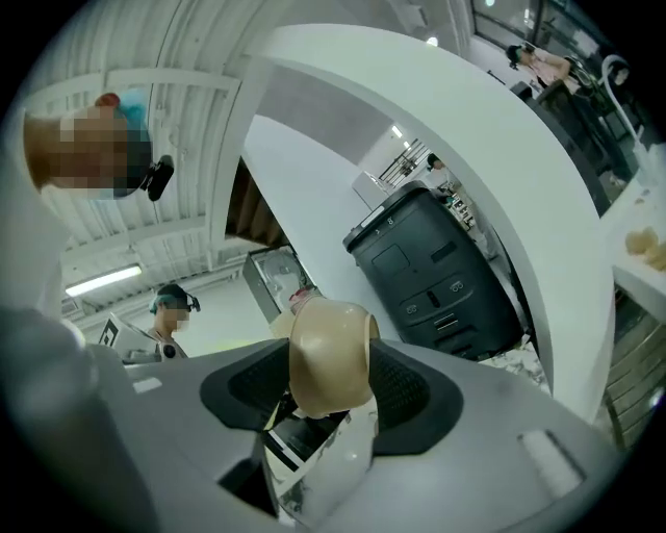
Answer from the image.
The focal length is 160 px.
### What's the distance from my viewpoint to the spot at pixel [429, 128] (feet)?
0.8 feet

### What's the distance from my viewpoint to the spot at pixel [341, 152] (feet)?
14.2 feet

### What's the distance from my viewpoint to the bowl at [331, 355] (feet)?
0.3 feet

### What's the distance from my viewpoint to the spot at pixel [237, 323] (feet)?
9.1 feet

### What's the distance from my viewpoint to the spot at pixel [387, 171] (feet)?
15.7 feet

